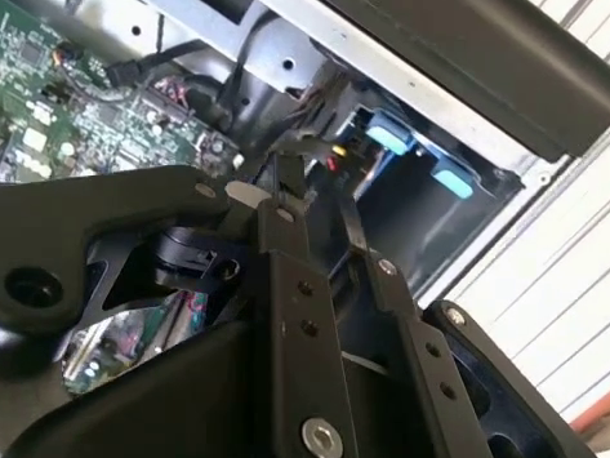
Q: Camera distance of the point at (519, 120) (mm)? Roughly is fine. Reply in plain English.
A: Along the camera's viewing axis, the point at (519, 120) is 178 millimetres out.
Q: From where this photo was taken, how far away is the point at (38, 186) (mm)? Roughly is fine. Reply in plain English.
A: The z-distance from the camera to the point at (38, 186) is 81 millimetres.
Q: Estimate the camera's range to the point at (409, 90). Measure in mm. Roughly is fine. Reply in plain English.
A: In this image, the depth of the point at (409, 90) is roughly 175 millimetres.
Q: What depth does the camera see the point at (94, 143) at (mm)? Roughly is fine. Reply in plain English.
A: From where the picture was taken, the point at (94, 143) is about 339 millimetres away.
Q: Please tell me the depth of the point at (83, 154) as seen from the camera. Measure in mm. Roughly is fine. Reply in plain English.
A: The point at (83, 154) appears at a camera distance of 343 millimetres.
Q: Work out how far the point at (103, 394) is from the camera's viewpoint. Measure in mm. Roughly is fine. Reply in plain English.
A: The point at (103, 394) appears at a camera distance of 63 millimetres.
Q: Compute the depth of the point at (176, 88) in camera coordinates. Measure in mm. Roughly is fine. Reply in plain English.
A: Along the camera's viewing axis, the point at (176, 88) is 316 millimetres out.
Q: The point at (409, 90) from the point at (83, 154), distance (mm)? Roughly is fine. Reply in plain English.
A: The actual distance between the point at (409, 90) and the point at (83, 154) is close to 252 millimetres.
